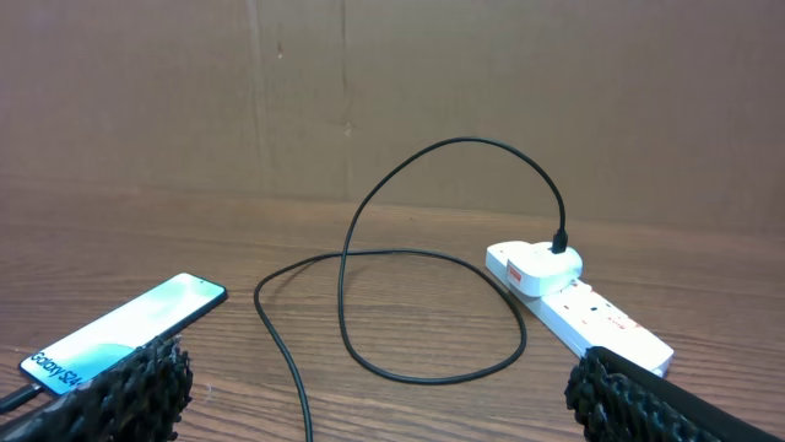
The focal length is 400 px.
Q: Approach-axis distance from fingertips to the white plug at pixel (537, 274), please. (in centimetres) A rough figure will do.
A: The white plug at pixel (537, 274): 25 cm.
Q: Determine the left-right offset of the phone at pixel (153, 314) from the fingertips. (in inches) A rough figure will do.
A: My estimate is 9 in left.
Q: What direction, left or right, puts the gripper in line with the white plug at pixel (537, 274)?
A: Right, I think.
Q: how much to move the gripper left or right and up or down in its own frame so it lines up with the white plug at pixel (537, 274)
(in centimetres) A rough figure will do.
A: You'd move 14 cm right and 13 cm down.
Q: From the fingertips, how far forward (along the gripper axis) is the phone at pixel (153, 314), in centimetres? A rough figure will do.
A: Around 23 cm to go.
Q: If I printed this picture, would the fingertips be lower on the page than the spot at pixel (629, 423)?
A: No.
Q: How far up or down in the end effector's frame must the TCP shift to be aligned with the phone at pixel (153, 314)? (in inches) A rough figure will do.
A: It's 7 in down in the gripper's frame.
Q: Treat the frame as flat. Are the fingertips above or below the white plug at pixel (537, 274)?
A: In the frame, the fingertips are below the white plug at pixel (537, 274).
